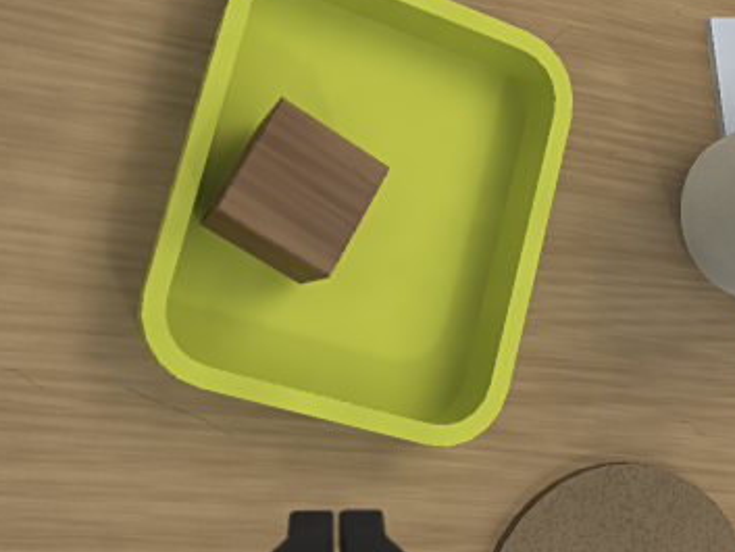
(1) The block seen at 296,194 and the tray seen at 421,236: which is further from the camera?
Solution: The more distant is the tray.
(2) distance from the block seen at 296,194 to the tray seen at 421,236?
Solution: Somewhere around 5.6 centimetres.
(3) Can you tell how far the point at 30,111 is from the camera?
Solution: It's about 22.5 centimetres away.
(4) What's the camera's distance to the point at 404,232?
Solution: 25.2 centimetres, roughly.
(5) distance from the point at 286,126 to the point at 404,232?
Solution: roughly 5.7 centimetres
